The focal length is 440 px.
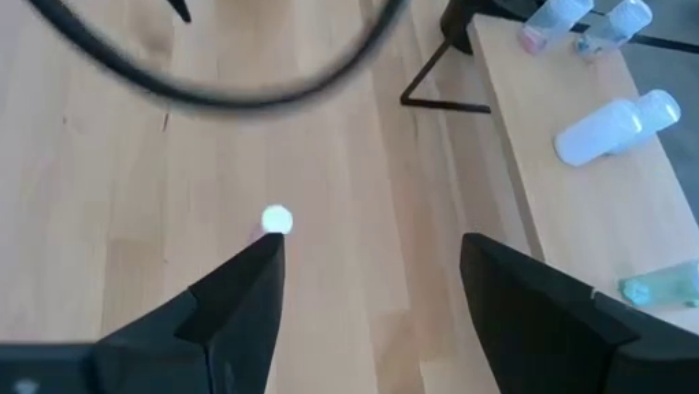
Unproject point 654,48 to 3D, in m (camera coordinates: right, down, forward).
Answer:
(1.720, -0.841, 2.551)

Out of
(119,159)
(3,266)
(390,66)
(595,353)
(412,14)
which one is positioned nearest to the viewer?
(595,353)

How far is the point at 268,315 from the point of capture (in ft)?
0.309

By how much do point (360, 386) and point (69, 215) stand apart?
297 mm

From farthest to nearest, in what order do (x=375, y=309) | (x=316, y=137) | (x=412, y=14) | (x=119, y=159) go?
(x=412, y=14) → (x=316, y=137) → (x=375, y=309) → (x=119, y=159)

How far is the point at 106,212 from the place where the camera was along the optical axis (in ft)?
1.243

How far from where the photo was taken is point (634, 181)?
16.82 inches

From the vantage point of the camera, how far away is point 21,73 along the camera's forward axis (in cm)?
39.4

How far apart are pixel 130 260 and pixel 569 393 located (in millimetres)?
376

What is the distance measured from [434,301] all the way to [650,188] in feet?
0.761

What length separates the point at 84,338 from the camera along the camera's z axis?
0.340 meters

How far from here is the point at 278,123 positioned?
47.7cm

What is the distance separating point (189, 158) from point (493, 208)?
1.161 ft

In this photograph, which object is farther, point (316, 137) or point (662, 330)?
point (316, 137)

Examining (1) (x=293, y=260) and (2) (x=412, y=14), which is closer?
(1) (x=293, y=260)

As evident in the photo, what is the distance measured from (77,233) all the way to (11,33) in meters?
0.215

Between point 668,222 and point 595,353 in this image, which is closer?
point 595,353

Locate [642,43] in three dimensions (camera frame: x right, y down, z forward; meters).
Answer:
(1.641, -0.867, 2.532)

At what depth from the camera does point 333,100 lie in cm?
51.7

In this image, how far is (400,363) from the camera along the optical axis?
1.413 ft

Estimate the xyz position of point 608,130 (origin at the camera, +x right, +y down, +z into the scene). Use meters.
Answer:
(0.206, -0.053, 0.362)

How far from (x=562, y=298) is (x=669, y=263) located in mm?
410

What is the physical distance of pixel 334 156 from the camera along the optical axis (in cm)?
49.0
